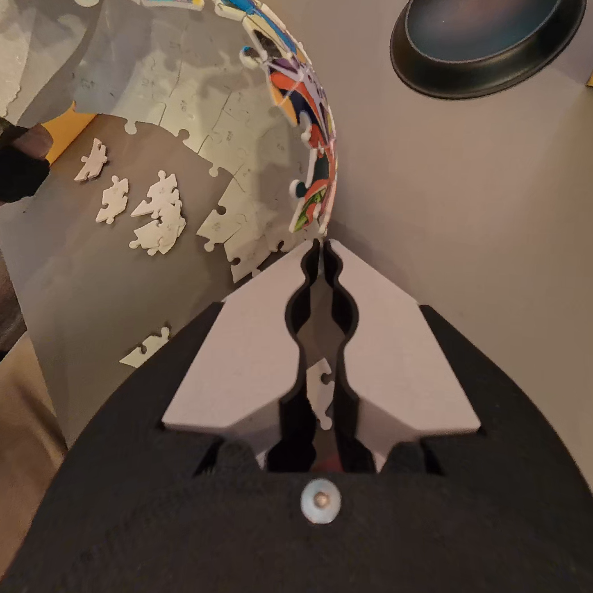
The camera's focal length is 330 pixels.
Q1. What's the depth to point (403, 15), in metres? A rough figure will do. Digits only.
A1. 0.17

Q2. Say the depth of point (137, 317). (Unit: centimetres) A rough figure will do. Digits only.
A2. 23

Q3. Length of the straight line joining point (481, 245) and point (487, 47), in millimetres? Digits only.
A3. 95

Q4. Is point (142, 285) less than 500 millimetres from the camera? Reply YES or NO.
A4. YES

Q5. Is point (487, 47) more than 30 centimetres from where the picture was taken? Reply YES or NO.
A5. NO

